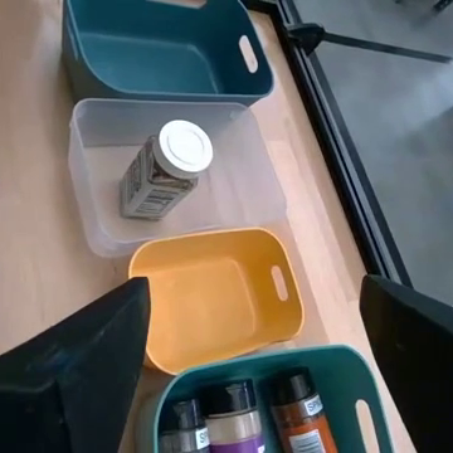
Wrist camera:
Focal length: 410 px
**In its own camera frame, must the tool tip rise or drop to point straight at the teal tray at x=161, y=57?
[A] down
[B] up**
B

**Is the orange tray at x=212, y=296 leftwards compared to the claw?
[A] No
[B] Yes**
B

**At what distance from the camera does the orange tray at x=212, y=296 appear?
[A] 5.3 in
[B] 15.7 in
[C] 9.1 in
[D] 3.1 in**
B

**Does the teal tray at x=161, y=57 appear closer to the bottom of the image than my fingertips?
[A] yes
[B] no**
B

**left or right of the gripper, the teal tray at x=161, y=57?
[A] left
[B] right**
A

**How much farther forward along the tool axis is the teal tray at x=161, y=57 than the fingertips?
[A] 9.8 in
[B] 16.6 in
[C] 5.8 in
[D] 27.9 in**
B

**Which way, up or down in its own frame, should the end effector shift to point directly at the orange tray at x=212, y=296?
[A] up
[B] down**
B

